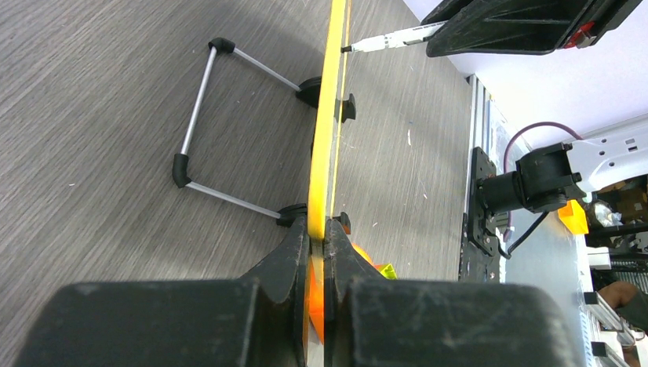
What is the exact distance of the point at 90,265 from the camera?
0.689 feet

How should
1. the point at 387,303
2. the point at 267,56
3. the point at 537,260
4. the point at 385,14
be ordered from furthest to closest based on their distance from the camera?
the point at 537,260, the point at 385,14, the point at 267,56, the point at 387,303

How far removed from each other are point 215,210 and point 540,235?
28.49 inches

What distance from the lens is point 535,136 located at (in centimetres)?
83.6

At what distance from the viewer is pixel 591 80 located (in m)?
0.69

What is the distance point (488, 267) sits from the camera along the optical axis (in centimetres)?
53.5

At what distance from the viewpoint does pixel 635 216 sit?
118.38 inches

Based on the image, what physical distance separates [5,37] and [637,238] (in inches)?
172.09

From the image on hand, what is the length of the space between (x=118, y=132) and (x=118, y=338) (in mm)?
254

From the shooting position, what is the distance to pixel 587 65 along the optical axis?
2.211 ft

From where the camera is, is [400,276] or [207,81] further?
[400,276]

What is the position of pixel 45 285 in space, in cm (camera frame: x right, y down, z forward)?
(-16.3, 6.0, 19.3)

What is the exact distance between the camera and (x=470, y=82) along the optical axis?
2.422ft

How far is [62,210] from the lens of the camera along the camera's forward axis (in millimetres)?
209

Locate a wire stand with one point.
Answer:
(198, 107)

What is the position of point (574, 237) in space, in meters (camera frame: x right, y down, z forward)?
(0.665, 0.143, 0.896)

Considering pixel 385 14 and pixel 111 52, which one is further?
pixel 385 14

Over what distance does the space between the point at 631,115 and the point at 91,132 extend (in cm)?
97.1
